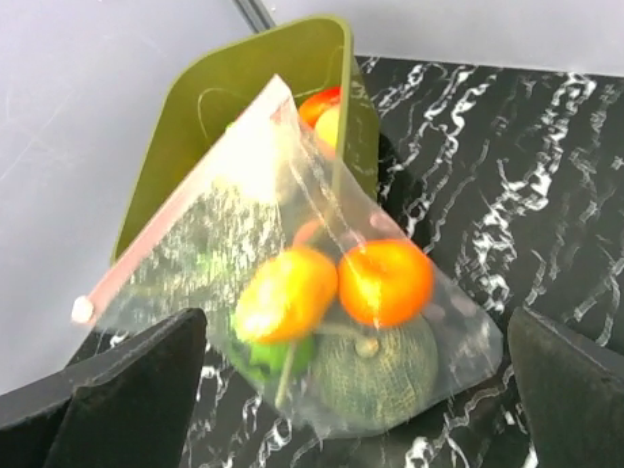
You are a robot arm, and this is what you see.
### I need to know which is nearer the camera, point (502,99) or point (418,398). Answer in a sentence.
Point (418,398) is nearer the lens.

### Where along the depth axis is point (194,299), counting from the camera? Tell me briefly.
457 millimeters.

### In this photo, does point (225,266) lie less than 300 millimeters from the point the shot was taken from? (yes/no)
No

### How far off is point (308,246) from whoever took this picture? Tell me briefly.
434 millimeters, roughly.

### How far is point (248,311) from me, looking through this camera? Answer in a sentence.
Its depth is about 428 millimeters.

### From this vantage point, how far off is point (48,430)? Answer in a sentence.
Its depth is about 78 millimeters.

